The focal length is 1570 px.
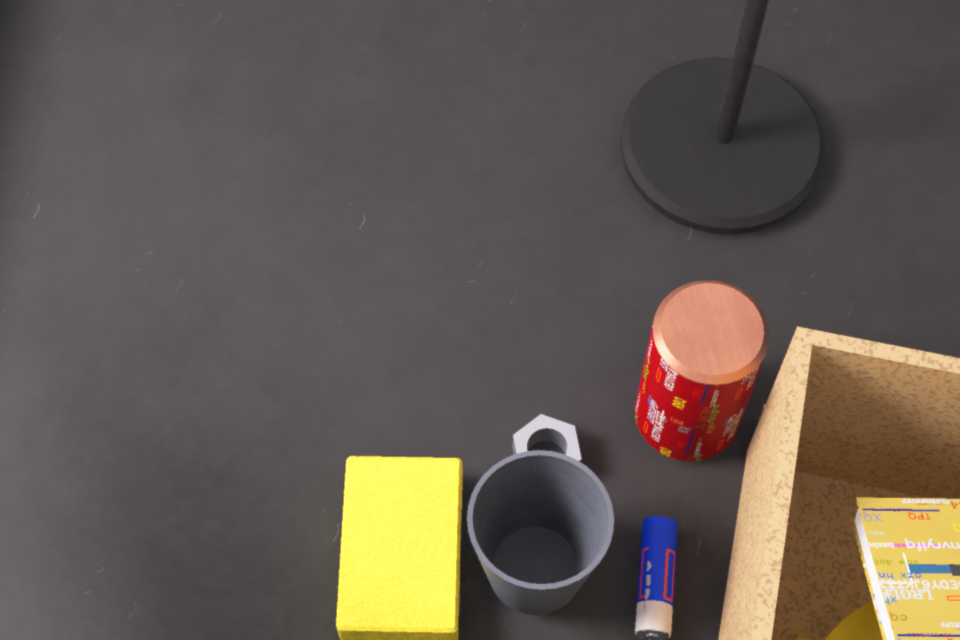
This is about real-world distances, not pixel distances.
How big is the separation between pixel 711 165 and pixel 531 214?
4.94 inches

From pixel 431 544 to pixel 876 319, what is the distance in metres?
0.333

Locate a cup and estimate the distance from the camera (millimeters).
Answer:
[539,528], 951 millimeters

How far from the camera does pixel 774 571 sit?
0.767 metres

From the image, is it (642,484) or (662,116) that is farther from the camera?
(662,116)

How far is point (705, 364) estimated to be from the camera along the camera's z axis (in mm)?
871

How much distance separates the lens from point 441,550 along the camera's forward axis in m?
0.914

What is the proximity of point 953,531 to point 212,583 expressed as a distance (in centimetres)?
42.9

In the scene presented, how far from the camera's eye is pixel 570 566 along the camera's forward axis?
0.940m

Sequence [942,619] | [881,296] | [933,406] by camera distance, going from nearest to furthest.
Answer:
[942,619] → [933,406] → [881,296]

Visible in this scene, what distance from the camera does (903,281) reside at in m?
1.035

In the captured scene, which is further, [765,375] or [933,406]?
[765,375]

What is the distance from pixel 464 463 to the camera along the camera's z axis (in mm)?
975

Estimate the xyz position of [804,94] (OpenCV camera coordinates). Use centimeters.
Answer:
(22.9, -15.9, 110.3)

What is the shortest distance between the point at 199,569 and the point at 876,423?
408 mm

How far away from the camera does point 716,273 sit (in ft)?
3.402

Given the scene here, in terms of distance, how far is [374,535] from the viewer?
3.013 feet

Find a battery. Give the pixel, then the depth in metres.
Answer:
(656, 578), 0.919 metres

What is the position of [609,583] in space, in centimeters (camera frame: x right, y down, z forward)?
(7.8, 15.8, 94.0)
